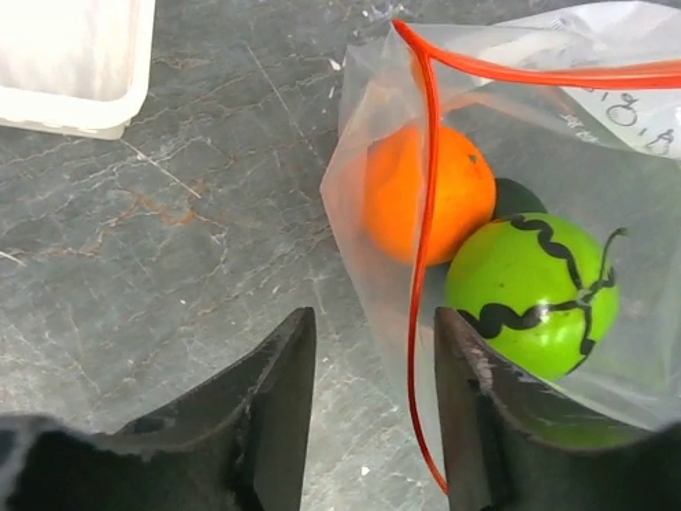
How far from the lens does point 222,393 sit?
0.293 ft

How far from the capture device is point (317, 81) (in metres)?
0.323

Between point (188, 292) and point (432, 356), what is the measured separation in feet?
0.509

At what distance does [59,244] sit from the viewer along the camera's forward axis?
0.272 metres

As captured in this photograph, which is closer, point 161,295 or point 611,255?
point 161,295

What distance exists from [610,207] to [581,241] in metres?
0.199

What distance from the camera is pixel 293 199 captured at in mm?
315

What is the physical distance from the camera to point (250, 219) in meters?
0.306

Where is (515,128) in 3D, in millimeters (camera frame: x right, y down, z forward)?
(127, -92, 376)

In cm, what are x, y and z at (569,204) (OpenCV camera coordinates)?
(17.3, -3.8, 39.2)

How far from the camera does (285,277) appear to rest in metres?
0.312

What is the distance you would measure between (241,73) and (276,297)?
0.424ft

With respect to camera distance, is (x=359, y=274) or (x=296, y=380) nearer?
(x=296, y=380)

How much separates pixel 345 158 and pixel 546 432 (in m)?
0.268

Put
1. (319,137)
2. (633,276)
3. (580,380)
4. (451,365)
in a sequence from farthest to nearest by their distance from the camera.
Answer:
(633,276) > (580,380) > (319,137) > (451,365)

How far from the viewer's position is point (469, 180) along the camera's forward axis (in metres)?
0.258

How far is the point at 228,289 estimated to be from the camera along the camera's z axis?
300mm

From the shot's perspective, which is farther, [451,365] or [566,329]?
[566,329]

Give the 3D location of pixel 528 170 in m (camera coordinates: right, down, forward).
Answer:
(0.137, -0.062, 0.379)

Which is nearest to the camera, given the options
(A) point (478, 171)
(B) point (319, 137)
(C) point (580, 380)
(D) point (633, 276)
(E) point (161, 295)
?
(A) point (478, 171)

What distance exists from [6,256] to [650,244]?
0.442 m

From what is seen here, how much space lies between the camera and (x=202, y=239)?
0.296m

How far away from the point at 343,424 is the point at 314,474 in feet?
0.107
